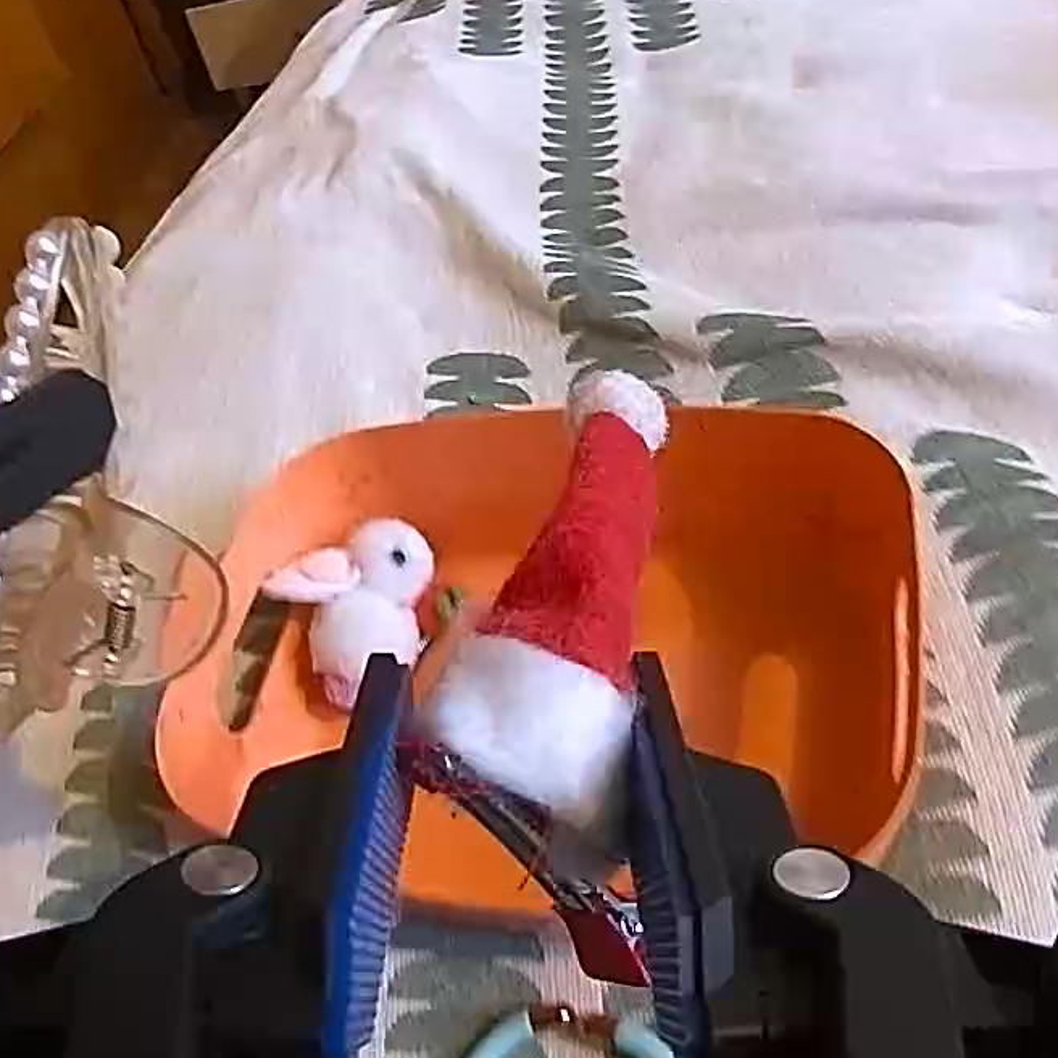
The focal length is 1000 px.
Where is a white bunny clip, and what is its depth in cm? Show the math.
Pixel: (365, 603)
Edge pixels: (308, 642), (435, 567)
Span in the image = √((435 − 308)² + (642 − 567)²) = 147 px
Physical span ≈ 4.7 cm
Depth = focal length × physical span / span in the image = 1000 × 4.7 / 147 = 32.0 cm
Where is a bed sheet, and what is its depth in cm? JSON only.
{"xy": [852, 176], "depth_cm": 45.8}
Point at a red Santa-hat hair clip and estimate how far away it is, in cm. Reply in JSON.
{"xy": [578, 612], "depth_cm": 10.8}
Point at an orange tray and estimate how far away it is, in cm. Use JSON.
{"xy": [828, 563], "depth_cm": 30.0}
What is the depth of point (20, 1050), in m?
0.060
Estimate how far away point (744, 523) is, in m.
0.309
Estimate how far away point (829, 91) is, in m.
0.533
